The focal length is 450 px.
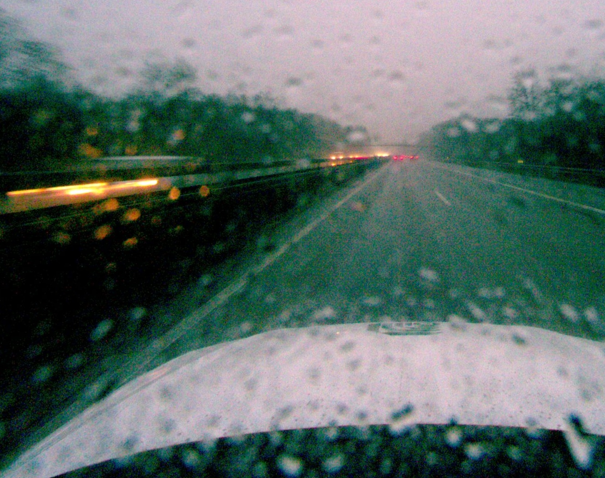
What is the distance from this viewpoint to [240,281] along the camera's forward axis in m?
5.87

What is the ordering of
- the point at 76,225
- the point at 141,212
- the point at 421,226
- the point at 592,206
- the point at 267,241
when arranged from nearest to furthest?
the point at 76,225 < the point at 141,212 < the point at 267,241 < the point at 421,226 < the point at 592,206

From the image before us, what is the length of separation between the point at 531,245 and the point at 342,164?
25.7 meters

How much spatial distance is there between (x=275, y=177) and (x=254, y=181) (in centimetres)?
150

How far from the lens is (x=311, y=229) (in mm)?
9569

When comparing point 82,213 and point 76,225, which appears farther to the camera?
point 82,213

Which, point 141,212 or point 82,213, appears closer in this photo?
point 82,213

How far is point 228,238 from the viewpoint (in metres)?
8.20

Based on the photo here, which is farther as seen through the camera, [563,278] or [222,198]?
[222,198]

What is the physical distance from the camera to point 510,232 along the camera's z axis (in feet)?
27.4

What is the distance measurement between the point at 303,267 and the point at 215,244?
1977mm

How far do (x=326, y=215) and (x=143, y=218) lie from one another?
5.17m

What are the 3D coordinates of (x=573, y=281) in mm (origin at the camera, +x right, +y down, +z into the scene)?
(3147, 543, 4886)

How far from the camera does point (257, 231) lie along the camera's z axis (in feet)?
31.0

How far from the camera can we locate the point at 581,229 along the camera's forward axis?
8.00 m

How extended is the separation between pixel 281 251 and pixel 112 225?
236 centimetres

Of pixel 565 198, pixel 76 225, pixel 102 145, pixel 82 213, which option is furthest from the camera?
pixel 102 145

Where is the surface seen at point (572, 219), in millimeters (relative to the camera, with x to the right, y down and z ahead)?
(6177, -333, 9413)

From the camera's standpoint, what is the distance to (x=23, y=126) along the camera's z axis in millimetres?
41176

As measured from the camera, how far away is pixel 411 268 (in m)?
6.05

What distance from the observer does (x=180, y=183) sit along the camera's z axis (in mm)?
14484

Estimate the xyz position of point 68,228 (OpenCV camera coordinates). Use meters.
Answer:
(-2.67, -0.19, 6.02)

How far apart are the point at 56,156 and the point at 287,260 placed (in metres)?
41.8
